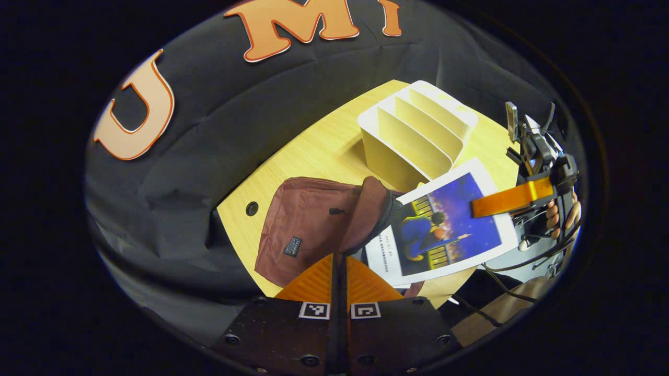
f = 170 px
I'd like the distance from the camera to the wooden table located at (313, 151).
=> 58.4 cm.
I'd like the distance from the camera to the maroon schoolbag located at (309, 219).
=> 37.7 cm.
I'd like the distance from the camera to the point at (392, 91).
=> 68.5 cm.
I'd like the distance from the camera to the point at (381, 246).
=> 17.5 cm.
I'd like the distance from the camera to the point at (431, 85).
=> 37.3 cm.
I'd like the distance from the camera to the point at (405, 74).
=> 66.0 cm.
